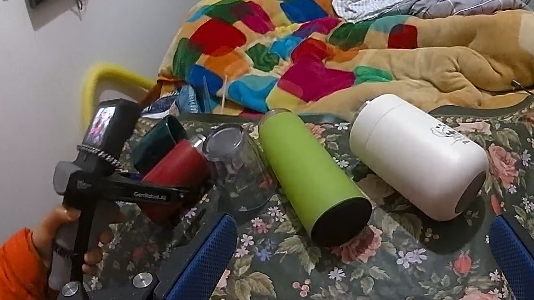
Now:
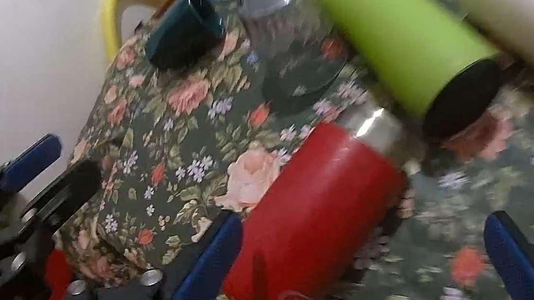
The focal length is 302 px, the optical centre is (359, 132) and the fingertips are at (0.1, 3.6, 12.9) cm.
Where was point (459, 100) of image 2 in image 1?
[335, 225]
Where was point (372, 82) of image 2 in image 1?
[289, 207]
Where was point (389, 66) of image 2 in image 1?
[295, 199]
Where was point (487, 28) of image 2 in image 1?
[371, 168]
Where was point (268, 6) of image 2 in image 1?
[222, 152]
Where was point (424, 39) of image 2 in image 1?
[315, 185]
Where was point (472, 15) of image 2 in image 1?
[360, 159]
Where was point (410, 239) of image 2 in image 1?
out of view
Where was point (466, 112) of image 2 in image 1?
[344, 231]
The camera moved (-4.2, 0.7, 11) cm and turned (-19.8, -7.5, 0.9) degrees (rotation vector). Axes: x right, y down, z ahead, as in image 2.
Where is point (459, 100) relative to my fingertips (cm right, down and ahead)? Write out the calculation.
Match in image 1: (335, 225)
Lens distortion: small
Corrected for the turn = (335, 225) rotated by (19.8, 7.5, -0.9) degrees = (376, 118)
Parallax in x = 376 - 459 = -83 px
Pixels from centre = 376 - 359 = 17 px
Depth = (focal length * move right - pixels from centre * move ahead) / parallax = (302 * (-4.2) - 17 * 11) / (-83) = (-1268.4 - 187) / (-83) = -1455.4 / (-83) = 17.5 cm
Right of the camera: about 6.1 cm
Down from the camera: about -2.0 cm
Offset = (right, down, depth) - fingertips = (6.1, -2.0, 17.5) - (0.1, 3.6, 12.9) = (6.0, -5.6, 4.6) cm
Between the fingers? no
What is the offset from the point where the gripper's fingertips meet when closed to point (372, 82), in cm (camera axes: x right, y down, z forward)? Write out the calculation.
Match in image 1: (289, 207)
Lens distortion: too large to triangulate
Depth: about 23.2 cm
Right of the camera = (x - centre x) * depth / focal length = (372 - 359) * 23.2 / 302 = 1.0 cm
Down from the camera = (y - centre y) * depth / focal length = (82 - 132) * 23.2 / 302 = -3.8 cm
Offset = (right, down, depth) - fingertips = (1.0, -3.8, 23.2) - (0.1, 3.6, 12.9) = (0.9, -7.4, 10.3) cm
Between the fingers? no
